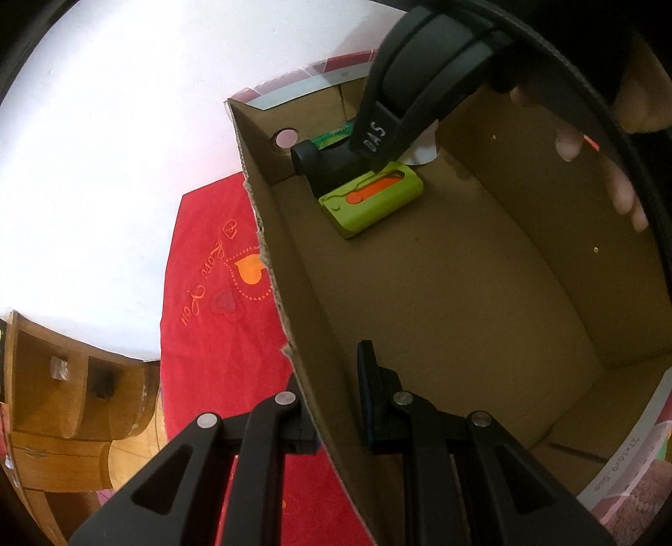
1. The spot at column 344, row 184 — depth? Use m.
In camera coordinates, the spot at column 344, row 184 has a depth of 0.189 metres.
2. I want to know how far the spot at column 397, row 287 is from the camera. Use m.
Seen from the camera, the spot at column 397, row 287 lies at a depth of 0.169 metres.
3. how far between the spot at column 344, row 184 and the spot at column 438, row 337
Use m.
In the real scene, the spot at column 344, row 184 and the spot at column 438, row 337 are separated by 0.131 metres, point to point.
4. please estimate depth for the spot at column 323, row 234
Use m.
From the lens, the spot at column 323, row 234 is about 0.197 metres away.
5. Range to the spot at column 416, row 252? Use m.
The spot at column 416, row 252 is at a depth of 0.175 metres.
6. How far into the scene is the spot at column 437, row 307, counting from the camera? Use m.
The spot at column 437, row 307 has a depth from the camera of 0.159 metres.
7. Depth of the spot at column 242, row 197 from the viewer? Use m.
The camera is separated from the spot at column 242, row 197 by 0.289 metres.
